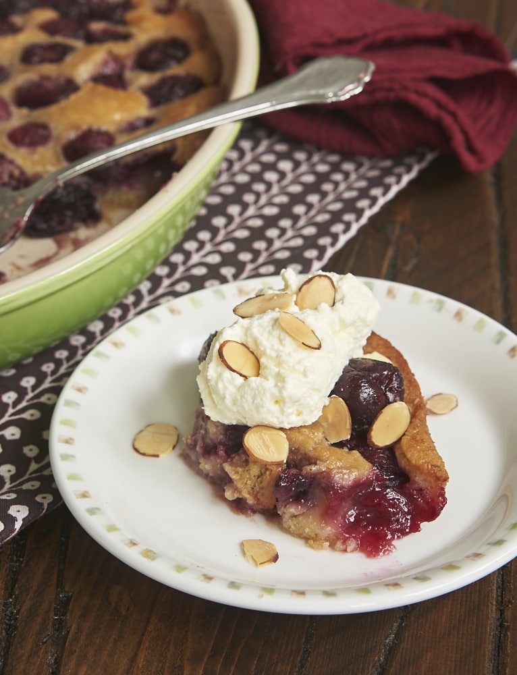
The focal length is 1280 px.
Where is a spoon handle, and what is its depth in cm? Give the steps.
Pixel: (252, 104)
Opposite edges: (46, 177), (370, 64)
Apparent span = √((370 − 46)² + (177 − 64)²) = 343 px
Physical span ≈ 14.0 cm
Distance = focal length × physical span / apparent span = 1280 × 14.0 / 343 = 52.2 cm
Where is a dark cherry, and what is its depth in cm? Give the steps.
Pixel: (368, 390)
Opposite edges: (352, 433), (383, 362)
Apparent span = √((383 − 352)² + (433 − 362)²) = 77 px
Physical span ≈ 2.4 cm
Distance = focal length × physical span / apparent span = 1280 × 2.4 / 77 = 39.9 cm
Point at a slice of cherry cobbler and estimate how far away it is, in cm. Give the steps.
Pixel: (317, 418)
Opposite edges: (246, 300), (392, 547)
Apparent span = √((392 − 246)² + (547 − 300)²) = 287 px
Physical span ≈ 8.7 cm
Distance = focal length × physical span / apparent span = 1280 × 8.7 / 287 = 38.8 cm
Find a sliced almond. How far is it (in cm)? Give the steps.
Pixel: (263, 304)
Opposite edges: (233, 312), (293, 296)
Apparent span = √((293 − 233)² + (312 − 296)²) = 62 px
Physical span ≈ 1.9 cm
Distance = focal length × physical span / apparent span = 1280 × 1.9 / 62 = 39.2 cm
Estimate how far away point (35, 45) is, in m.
0.60
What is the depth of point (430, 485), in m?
0.39
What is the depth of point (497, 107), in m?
0.58
